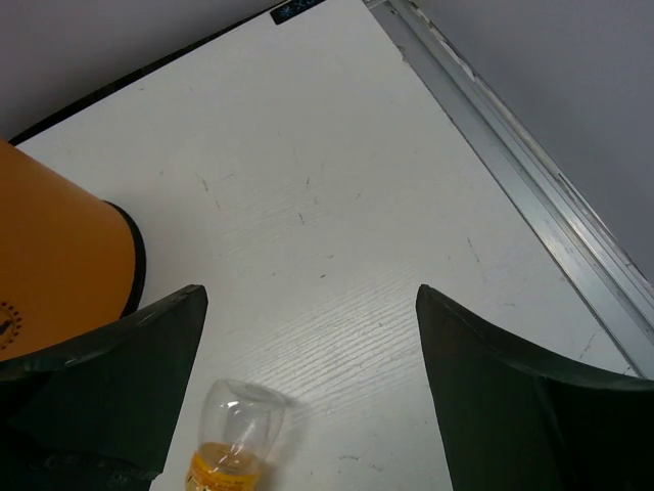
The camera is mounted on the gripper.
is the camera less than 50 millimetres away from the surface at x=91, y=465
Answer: no
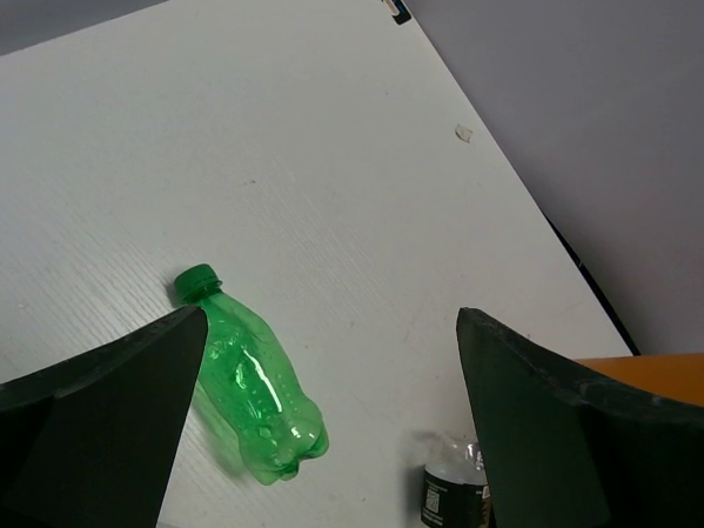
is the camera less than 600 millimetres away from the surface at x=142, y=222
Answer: yes
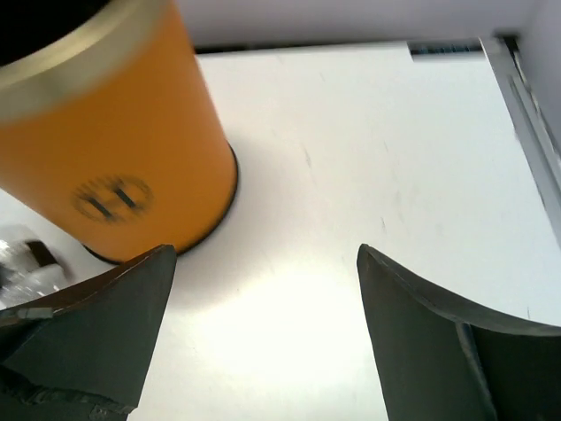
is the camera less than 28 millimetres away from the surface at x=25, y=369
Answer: no
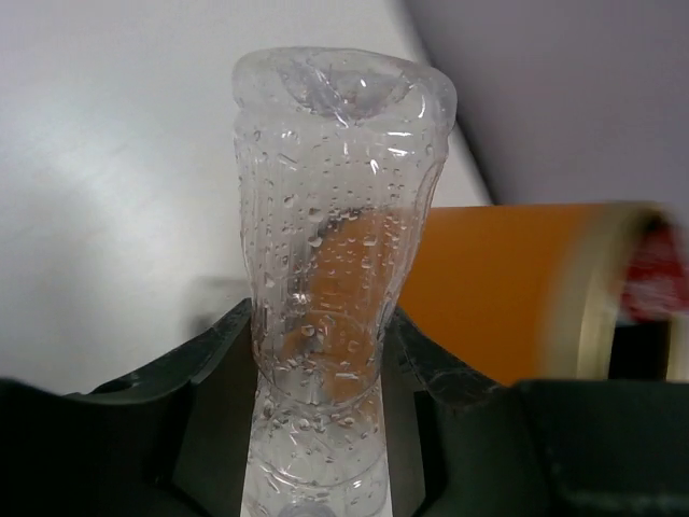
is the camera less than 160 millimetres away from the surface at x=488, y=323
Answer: no
